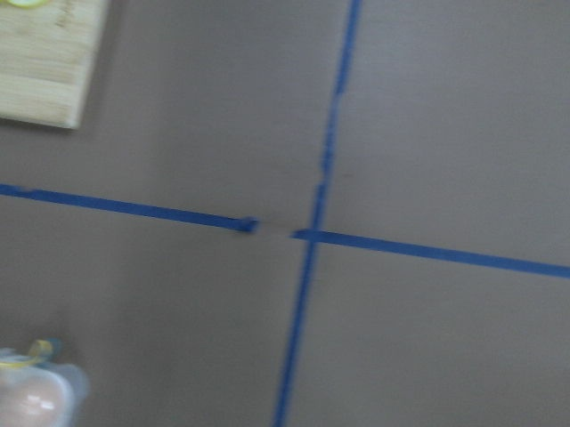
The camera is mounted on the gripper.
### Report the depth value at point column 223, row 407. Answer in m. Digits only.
0.351

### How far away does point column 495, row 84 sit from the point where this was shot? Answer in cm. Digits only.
37.4

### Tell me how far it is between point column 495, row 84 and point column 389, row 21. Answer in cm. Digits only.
11.2

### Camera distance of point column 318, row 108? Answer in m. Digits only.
0.372

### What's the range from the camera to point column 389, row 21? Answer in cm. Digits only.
37.9

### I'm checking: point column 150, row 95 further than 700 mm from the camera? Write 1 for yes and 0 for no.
0

